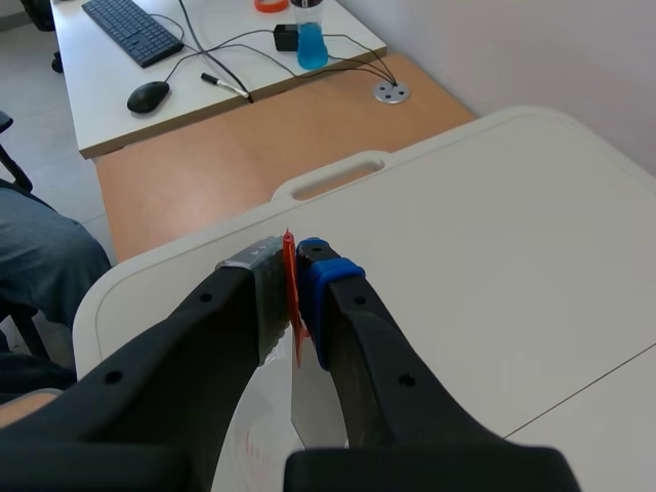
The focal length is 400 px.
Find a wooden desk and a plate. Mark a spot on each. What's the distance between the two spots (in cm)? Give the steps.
Wooden desk: at (237, 134), depth ≈ 78.1 cm
Plate: at (258, 435), depth ≈ 28.1 cm
Difference across the image ≈ 37.3 cm
Depth difference = 78.1 - 28.1 = 50.0 cm
Total distance = √(difference across the image² + depth difference²) = √(37.3² + 50.0²) = 62.4 cm
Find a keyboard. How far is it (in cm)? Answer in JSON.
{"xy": [134, 31], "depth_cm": 98.1}
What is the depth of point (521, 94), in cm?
66.3
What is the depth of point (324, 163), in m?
0.72
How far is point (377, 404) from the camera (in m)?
0.06
